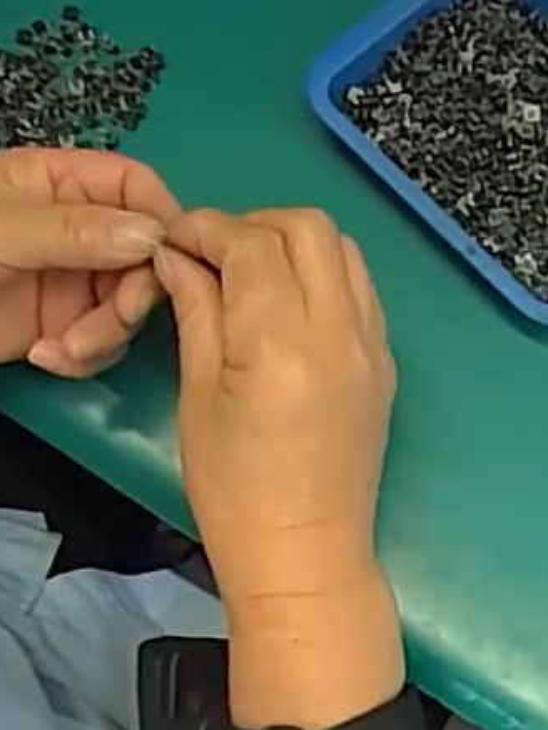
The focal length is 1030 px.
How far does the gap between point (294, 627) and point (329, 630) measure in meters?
0.01

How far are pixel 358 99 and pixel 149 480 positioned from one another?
180 millimetres

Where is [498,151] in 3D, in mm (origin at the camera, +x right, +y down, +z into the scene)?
(92, -87, 413)

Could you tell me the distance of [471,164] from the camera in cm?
41.5

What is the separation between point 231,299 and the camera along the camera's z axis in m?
0.30

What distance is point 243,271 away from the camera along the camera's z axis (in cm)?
30.5

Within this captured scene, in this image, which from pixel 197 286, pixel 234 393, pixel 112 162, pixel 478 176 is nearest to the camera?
pixel 234 393

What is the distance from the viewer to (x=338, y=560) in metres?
0.31

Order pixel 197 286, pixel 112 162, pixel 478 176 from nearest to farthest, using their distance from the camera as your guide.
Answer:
pixel 197 286 → pixel 112 162 → pixel 478 176

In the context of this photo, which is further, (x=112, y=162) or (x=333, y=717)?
(x=112, y=162)

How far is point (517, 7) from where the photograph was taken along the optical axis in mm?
438

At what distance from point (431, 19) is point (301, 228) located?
0.17 metres

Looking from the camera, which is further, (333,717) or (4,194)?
(4,194)

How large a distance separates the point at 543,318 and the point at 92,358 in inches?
6.61

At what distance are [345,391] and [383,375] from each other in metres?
0.02

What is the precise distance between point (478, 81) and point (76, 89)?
174 mm

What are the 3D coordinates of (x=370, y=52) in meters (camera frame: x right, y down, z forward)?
(0.041, -0.132, 0.431)

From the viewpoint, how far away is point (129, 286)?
356 mm

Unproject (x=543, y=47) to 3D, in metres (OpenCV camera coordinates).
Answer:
(0.114, -0.134, 0.427)

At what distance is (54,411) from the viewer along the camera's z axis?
0.42 m

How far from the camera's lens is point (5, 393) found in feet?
1.38

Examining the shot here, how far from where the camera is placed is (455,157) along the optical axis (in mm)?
417

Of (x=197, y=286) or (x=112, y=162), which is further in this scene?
(x=112, y=162)
